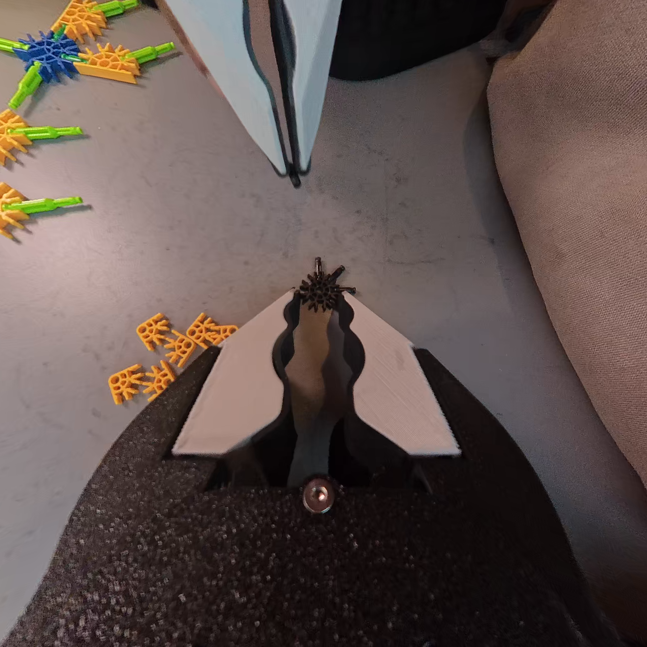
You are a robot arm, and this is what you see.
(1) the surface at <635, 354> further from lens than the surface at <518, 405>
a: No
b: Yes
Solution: a
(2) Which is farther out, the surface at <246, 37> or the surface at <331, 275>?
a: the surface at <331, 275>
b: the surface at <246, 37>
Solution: a
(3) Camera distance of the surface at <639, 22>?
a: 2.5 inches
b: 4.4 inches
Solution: b
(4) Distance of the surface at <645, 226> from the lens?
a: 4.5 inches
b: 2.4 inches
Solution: a
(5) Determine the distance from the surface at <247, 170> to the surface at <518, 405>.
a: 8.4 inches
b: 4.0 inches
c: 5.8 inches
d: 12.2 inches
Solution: a
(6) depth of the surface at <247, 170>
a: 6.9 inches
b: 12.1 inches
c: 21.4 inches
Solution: a
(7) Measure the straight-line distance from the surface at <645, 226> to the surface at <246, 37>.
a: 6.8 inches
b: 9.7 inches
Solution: a
